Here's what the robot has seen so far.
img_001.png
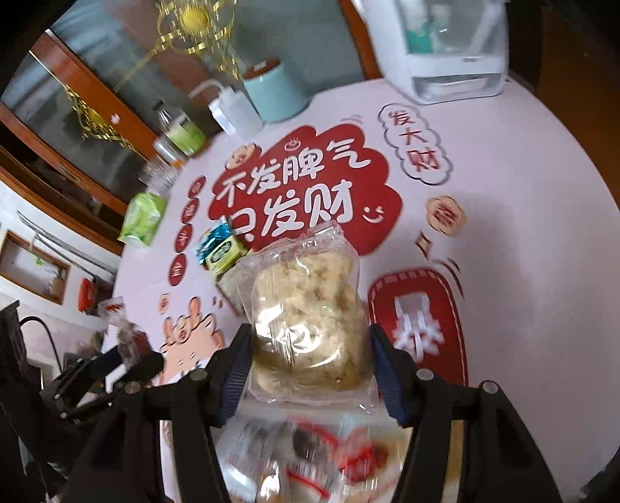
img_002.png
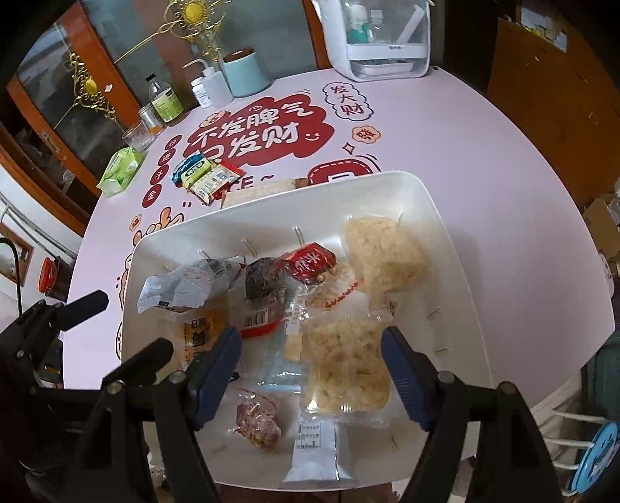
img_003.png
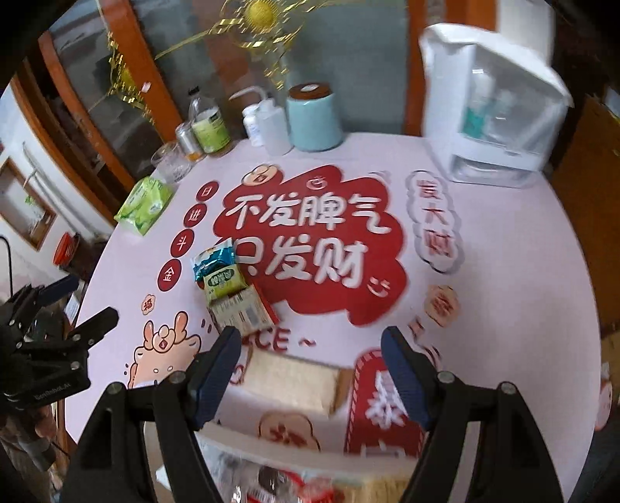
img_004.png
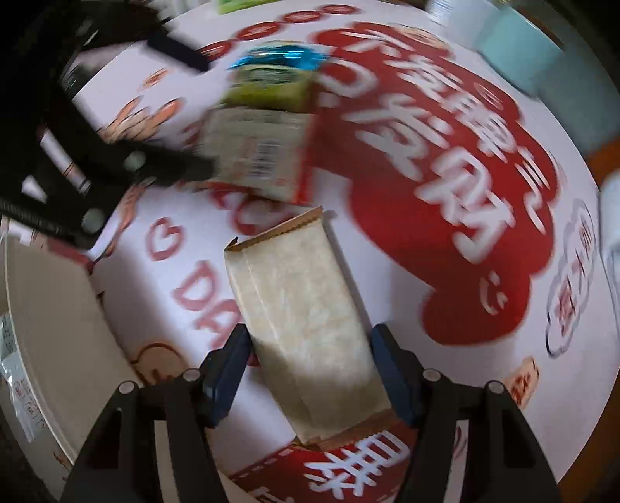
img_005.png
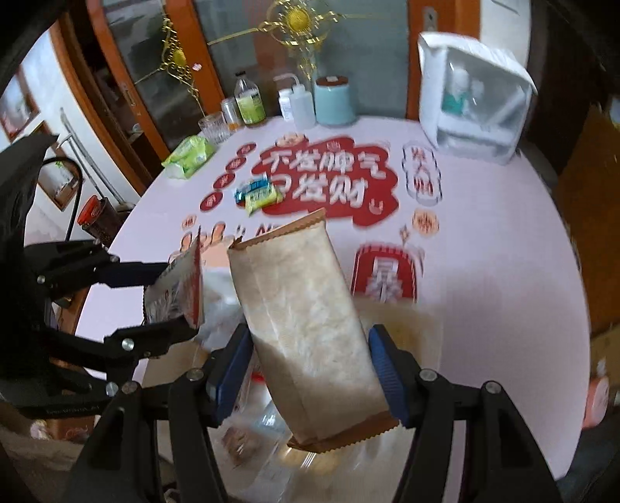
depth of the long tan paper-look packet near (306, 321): 109 millimetres
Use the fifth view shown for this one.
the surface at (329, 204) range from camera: 415 millimetres
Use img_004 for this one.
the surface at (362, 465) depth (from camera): 111 millimetres
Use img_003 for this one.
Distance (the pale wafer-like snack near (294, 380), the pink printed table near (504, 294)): 317 millimetres
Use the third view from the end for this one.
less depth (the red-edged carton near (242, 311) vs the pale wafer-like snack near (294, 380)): the pale wafer-like snack
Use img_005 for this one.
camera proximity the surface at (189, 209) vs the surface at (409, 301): the surface at (409, 301)
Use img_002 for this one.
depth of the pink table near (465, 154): 302 millimetres
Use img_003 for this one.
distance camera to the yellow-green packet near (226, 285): 318 millimetres
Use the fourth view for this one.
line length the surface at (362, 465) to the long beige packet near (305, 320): 110 millimetres
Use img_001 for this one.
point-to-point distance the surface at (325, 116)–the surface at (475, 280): 398 millimetres
